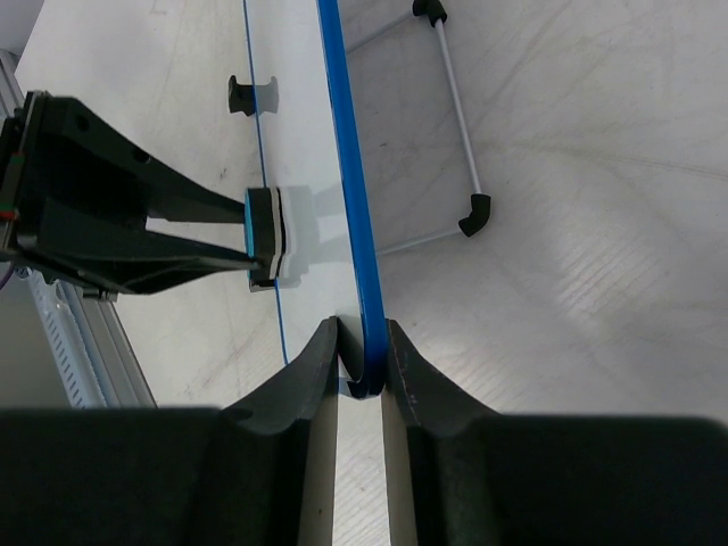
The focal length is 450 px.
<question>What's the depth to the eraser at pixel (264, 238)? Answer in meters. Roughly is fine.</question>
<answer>around 0.25 m</answer>
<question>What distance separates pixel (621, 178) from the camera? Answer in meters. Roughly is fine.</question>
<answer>around 0.23 m</answer>
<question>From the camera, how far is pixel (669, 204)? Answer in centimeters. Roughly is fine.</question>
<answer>around 21 cm</answer>
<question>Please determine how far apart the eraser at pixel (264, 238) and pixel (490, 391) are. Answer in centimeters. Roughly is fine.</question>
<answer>around 16 cm</answer>
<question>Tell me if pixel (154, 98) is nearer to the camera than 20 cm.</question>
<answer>no</answer>
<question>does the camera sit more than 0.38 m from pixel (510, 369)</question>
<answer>no</answer>
